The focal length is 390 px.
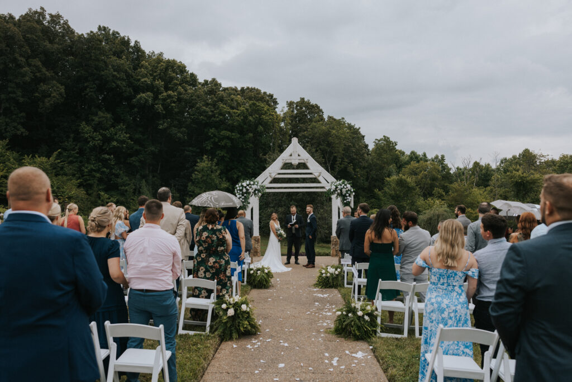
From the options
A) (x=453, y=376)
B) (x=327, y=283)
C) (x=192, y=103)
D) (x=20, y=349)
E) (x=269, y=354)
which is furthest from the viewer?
(x=192, y=103)

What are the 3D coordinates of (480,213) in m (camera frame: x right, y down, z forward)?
(3.77, 0.44, 7.52)

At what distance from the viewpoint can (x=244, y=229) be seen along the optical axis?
9758 mm

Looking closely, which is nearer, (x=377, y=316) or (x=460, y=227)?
(x=460, y=227)

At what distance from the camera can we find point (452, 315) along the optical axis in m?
3.99

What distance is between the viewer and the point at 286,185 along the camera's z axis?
1577 cm

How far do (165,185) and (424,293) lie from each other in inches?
1202

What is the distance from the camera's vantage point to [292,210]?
42.0 feet

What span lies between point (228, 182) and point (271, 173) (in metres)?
16.3

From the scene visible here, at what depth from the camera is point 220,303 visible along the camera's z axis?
6.12m

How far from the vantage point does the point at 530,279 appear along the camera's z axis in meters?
1.96

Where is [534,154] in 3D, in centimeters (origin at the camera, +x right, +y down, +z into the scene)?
(2314, -338, 3597)

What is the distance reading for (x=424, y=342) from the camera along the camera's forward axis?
4109 millimetres

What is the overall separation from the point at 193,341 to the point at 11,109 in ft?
85.8

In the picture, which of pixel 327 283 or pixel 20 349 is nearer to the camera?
pixel 20 349

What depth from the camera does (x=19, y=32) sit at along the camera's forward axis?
23.8 meters

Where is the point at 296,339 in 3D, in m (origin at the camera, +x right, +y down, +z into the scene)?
(0.17, 2.29, 5.98)

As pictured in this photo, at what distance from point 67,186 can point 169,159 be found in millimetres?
11658

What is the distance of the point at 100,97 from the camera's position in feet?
97.3

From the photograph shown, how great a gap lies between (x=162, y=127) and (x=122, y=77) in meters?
4.55

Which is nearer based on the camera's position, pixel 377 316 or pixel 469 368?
pixel 469 368

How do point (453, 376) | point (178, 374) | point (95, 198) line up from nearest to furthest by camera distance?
point (453, 376)
point (178, 374)
point (95, 198)

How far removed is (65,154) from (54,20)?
9525mm
